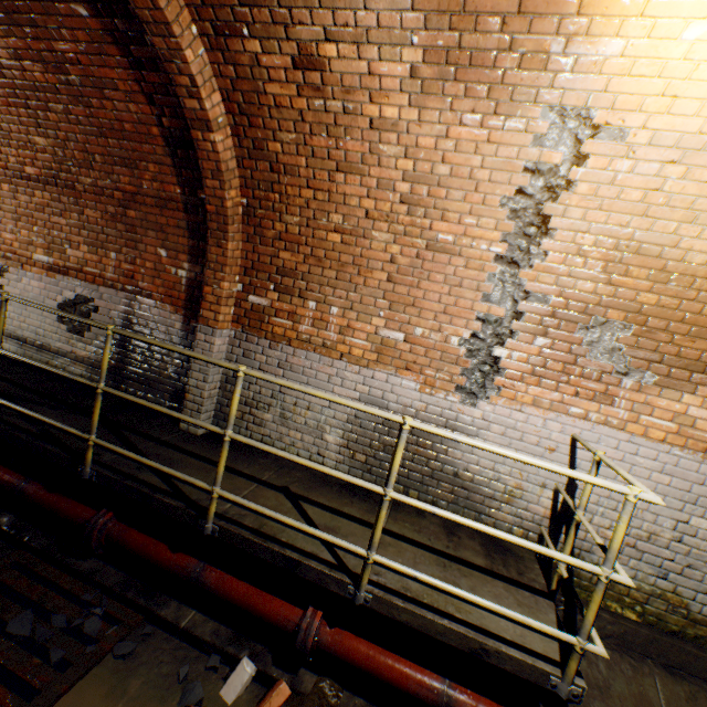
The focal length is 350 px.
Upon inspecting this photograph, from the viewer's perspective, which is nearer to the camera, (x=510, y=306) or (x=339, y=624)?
(x=339, y=624)

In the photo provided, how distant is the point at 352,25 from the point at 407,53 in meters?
0.40

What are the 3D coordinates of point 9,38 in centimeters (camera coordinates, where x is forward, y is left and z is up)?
(341, 332, 304)

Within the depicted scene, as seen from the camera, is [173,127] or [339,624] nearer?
[339,624]

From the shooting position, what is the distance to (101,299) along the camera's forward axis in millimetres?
4668

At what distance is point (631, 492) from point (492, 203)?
2292mm

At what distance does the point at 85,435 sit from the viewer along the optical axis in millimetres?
3020

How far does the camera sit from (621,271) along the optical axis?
9.53 ft

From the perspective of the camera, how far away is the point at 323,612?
2.66m

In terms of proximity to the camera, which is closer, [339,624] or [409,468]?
[339,624]

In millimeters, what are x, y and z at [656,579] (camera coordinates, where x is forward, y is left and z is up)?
(3188, -2734, -2037)

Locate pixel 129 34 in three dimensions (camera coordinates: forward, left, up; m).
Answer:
(2.97, 1.88, 2.68)

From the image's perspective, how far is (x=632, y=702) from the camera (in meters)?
2.86

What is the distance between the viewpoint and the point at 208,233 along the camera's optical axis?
4078 millimetres

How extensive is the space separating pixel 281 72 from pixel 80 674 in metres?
4.57

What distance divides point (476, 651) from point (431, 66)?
3889mm

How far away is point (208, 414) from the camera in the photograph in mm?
4227

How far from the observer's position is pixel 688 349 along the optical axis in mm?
2953

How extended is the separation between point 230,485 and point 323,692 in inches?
66.7

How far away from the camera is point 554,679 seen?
2.14 metres

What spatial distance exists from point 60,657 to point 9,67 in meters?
5.49
